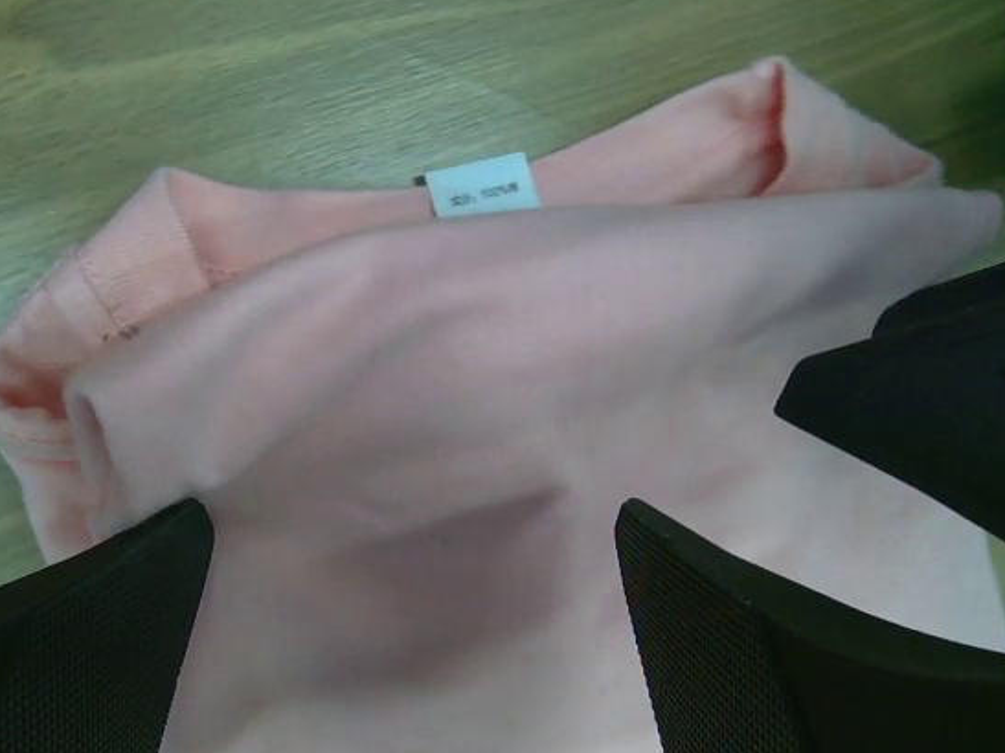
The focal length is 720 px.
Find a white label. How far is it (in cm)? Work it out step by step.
Location: (489, 186)
Opposite edges: (434, 201), (531, 179)
Span in the image = √((531 − 434)² + (201 − 179)²) = 99 px
Actual span ≈ 2.4 cm
Distance from the camera = focal length × actual span ÷ span in the image = 720 × 2.4 ÷ 99 = 17.5 cm
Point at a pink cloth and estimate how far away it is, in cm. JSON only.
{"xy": [410, 408], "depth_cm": 15.1}
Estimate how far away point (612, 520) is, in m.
0.172
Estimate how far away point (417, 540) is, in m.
0.158
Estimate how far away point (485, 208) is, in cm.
16.5
